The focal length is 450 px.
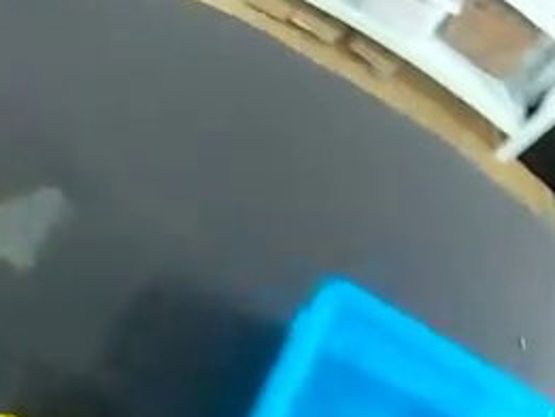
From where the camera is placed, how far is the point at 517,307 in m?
0.313

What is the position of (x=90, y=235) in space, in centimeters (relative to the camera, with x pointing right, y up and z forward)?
(-11.2, -1.3, 25.5)

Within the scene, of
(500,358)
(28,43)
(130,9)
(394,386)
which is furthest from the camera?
(130,9)

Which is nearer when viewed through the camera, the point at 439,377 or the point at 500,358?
the point at 439,377

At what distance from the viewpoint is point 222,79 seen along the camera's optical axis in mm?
338

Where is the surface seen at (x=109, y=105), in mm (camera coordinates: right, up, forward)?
(-118, 77, 302)

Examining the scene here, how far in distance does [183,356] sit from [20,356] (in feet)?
0.313

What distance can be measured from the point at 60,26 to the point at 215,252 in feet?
0.799

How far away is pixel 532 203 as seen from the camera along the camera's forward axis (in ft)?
4.764

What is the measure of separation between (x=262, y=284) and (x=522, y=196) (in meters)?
1.475

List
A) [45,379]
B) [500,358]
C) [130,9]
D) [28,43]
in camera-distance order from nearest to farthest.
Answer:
[45,379] → [500,358] → [28,43] → [130,9]

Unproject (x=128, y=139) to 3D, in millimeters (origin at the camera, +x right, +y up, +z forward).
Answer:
(-100, 49, 292)

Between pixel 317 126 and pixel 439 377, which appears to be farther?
pixel 317 126

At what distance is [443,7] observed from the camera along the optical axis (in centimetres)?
122.6

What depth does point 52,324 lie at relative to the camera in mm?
225

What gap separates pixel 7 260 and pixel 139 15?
0.234 m

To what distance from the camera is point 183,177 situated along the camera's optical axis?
28.9cm

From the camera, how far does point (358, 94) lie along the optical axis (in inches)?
14.47

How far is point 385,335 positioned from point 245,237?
110mm

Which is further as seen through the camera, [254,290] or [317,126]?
[317,126]

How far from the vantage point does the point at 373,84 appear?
4.854ft

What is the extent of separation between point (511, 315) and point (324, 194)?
17.3cm

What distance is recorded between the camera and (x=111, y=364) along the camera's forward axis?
0.734ft
